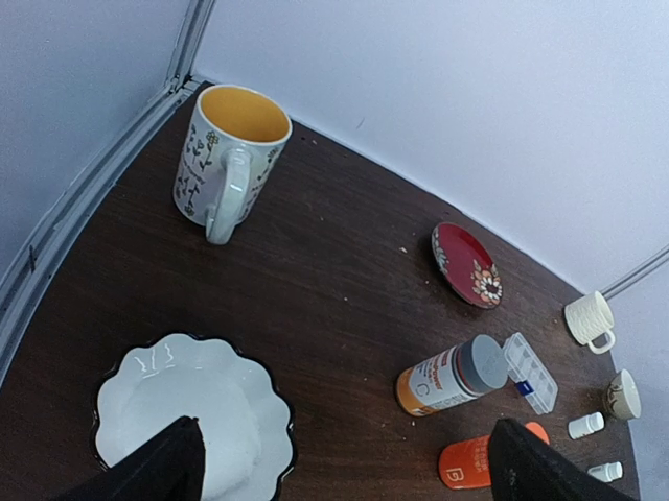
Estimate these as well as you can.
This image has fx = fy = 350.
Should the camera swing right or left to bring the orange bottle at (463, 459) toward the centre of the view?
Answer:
right
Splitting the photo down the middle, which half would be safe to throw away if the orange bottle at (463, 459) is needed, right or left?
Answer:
left
